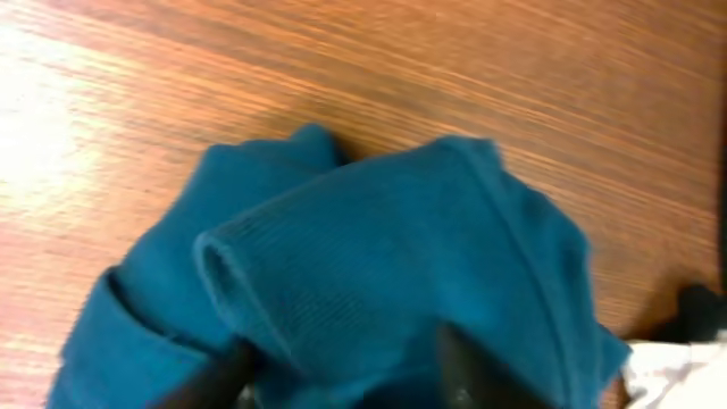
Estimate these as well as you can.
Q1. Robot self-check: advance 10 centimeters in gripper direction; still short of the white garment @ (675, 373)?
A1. nope

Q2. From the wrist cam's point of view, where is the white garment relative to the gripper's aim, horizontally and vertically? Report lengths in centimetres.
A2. right 17.4 centimeters, down 9.8 centimeters

